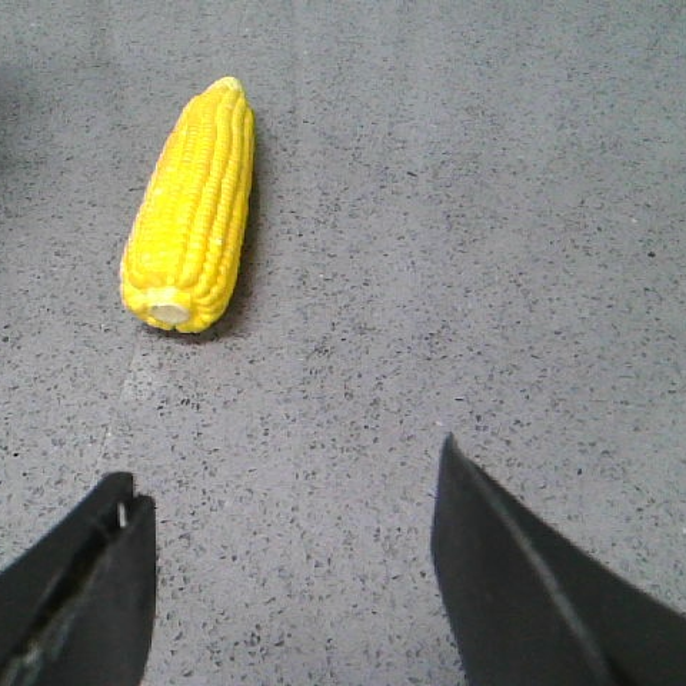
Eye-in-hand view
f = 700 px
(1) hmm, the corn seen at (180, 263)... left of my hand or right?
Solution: left
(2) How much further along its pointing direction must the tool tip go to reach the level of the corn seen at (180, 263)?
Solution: roughly 189 millimeters
